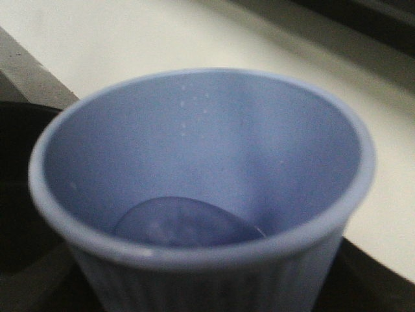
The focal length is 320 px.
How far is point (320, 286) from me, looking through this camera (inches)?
Estimated at 2.7 inches.
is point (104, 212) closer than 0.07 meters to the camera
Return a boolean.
False
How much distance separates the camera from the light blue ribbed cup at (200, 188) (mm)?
The depth is 140 millimeters.
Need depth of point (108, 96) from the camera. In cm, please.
11.0 centimeters, roughly.
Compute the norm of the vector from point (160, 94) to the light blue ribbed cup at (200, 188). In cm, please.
Best guess: 4.5 centimeters.
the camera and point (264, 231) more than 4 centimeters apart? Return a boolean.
True
